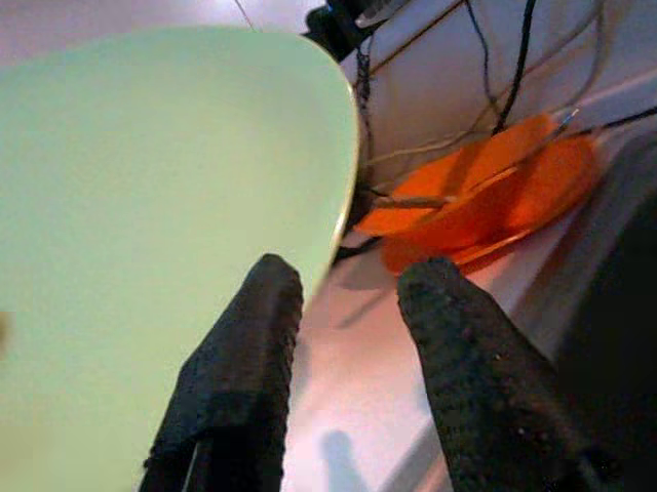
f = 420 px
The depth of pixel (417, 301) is 0.090 m.
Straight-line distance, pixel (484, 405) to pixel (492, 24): 0.462 m.
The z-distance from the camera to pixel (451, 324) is 0.074 m.
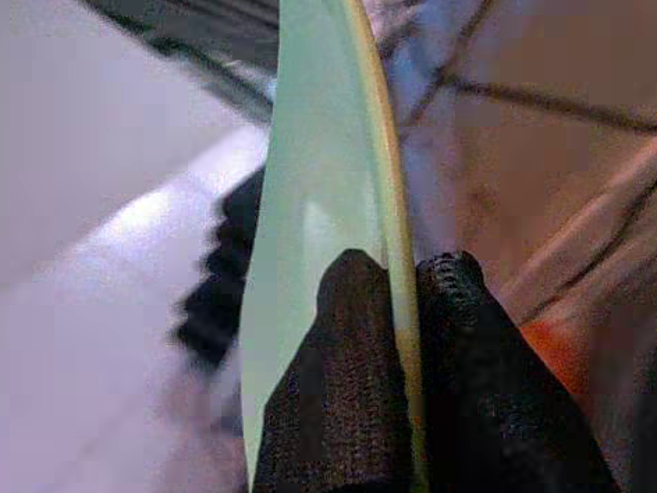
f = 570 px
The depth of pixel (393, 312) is 0.076 m.
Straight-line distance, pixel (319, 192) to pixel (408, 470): 0.117 m.
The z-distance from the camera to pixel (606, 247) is 0.418 m.
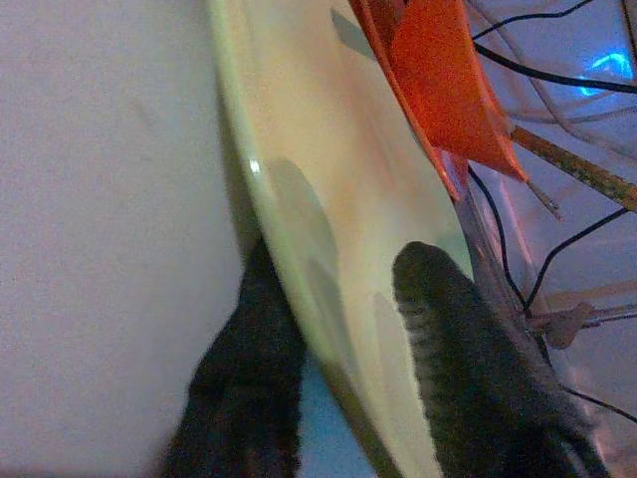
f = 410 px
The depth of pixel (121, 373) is 0.062 m.
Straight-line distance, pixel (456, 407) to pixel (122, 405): 0.052 m.
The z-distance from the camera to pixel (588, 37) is 0.389 m.
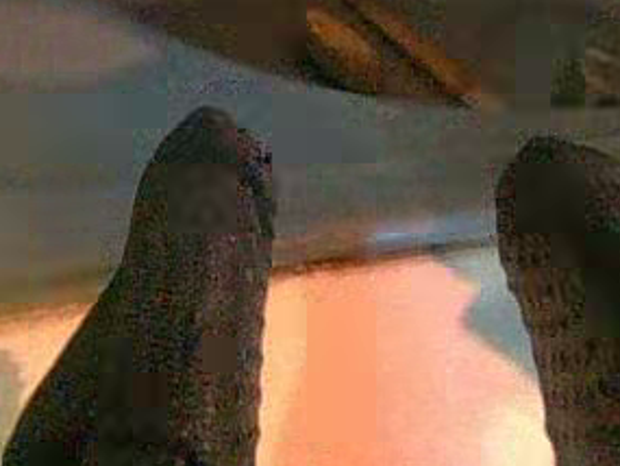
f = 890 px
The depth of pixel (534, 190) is 0.094 m.
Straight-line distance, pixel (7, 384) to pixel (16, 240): 0.023 m.
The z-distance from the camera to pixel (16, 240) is 0.140 m.
